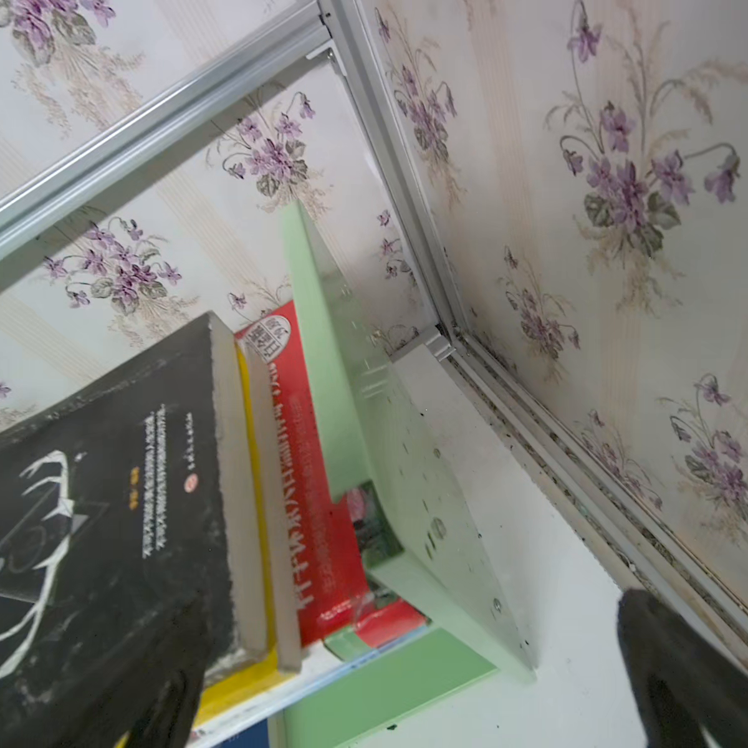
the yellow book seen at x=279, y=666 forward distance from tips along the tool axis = 1.5 centimeters
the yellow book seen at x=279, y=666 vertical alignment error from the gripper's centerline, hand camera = down by 4.6 centimeters
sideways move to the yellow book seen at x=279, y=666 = left by 4.0 centimeters
